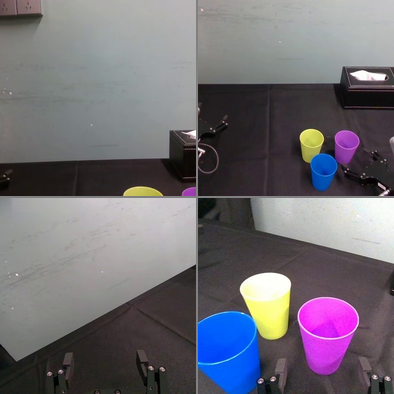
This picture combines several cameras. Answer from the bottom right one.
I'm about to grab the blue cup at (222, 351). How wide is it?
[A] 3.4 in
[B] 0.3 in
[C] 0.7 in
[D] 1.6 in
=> [A]
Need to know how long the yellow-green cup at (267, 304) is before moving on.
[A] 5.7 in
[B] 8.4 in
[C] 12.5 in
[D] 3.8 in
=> [D]
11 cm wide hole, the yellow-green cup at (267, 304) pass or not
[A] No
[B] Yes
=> [B]
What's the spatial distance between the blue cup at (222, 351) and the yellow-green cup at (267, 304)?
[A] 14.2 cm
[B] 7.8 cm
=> [B]
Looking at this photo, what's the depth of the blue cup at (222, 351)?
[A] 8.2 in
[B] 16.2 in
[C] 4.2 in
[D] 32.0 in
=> [A]
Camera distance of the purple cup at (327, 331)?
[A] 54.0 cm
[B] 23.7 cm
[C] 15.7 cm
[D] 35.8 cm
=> [B]
